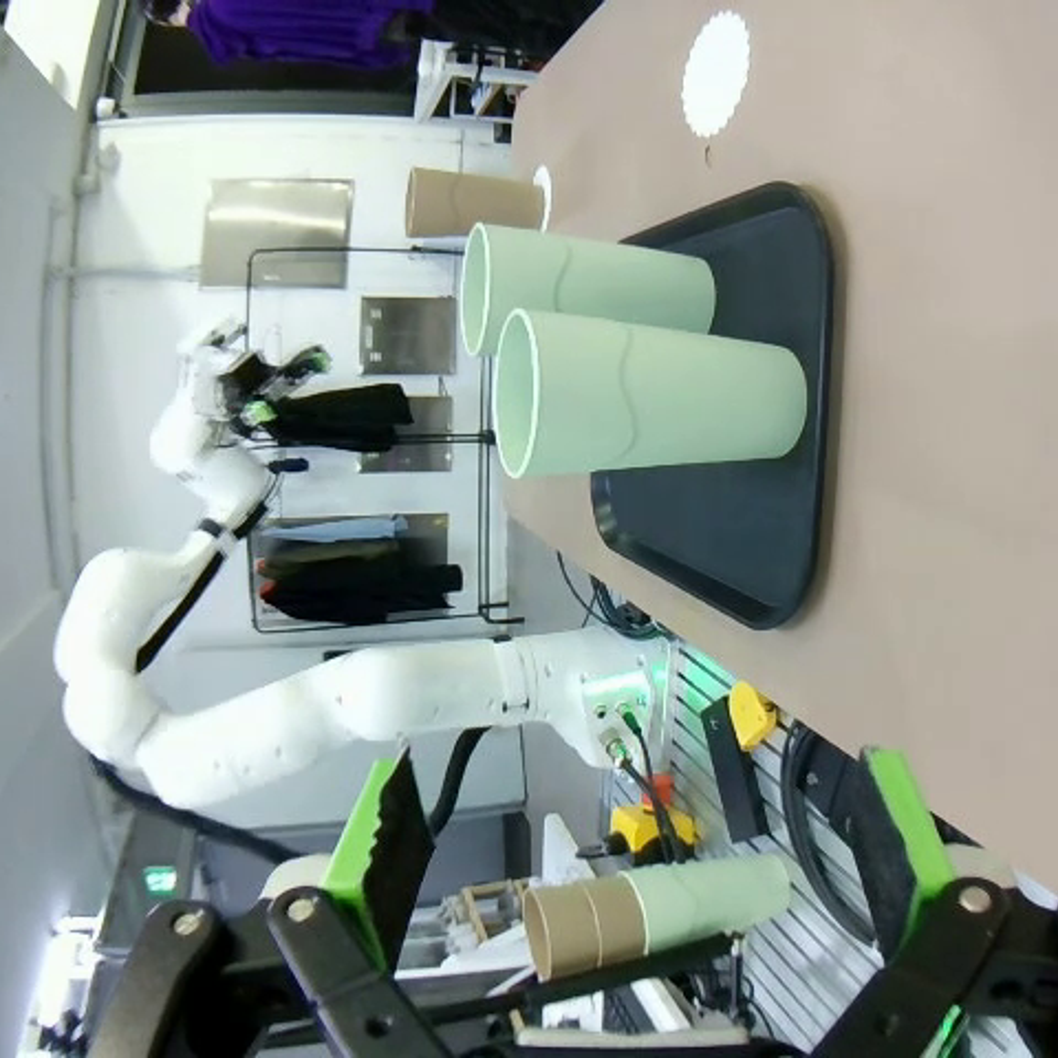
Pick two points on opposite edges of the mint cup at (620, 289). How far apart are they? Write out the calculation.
Real size: about 17.1 cm
Edges: (461, 289), (713, 289)
Size in pixels = 713 - 461 = 252 px
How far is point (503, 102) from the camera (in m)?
3.15
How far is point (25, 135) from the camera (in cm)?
246.6
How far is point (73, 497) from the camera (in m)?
3.46
